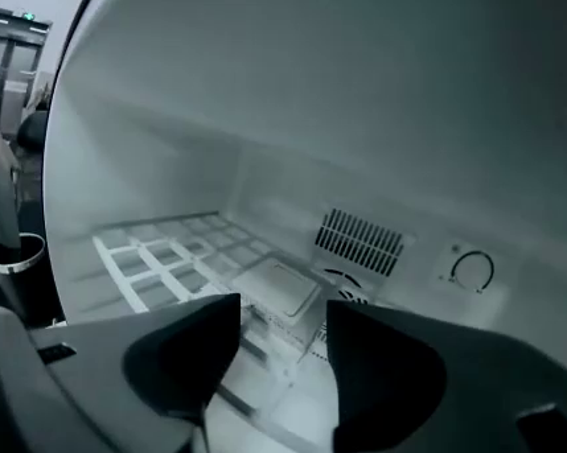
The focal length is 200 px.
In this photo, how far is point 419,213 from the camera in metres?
0.173

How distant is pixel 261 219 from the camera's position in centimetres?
25.5

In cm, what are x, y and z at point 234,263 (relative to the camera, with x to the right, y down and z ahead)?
(-4.4, 3.4, 17.8)

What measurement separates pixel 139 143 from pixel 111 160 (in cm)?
2.7

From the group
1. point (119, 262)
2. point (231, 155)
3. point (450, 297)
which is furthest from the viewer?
point (231, 155)

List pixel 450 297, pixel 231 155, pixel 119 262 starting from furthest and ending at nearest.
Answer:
1. pixel 231 155
2. pixel 450 297
3. pixel 119 262

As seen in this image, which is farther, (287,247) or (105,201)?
(287,247)

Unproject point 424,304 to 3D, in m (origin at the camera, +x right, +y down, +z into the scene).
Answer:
(0.147, 0.086, 0.183)

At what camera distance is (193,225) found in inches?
8.47

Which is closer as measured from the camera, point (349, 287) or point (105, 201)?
point (105, 201)

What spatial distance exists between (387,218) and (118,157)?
24.8cm

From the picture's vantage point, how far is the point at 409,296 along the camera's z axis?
190 mm

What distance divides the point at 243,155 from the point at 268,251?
0.421 ft

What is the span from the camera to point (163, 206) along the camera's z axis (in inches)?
7.32

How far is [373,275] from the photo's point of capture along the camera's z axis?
205 mm

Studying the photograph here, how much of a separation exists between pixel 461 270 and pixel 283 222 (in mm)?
201

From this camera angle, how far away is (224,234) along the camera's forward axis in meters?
0.223

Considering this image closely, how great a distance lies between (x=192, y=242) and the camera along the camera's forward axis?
0.607 ft

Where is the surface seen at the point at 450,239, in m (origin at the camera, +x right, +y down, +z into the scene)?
(0.162, 0.018, 0.164)

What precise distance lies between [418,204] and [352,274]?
0.101m

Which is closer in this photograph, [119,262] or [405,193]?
[119,262]

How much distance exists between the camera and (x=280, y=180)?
234 millimetres

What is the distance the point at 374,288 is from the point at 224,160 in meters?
0.227
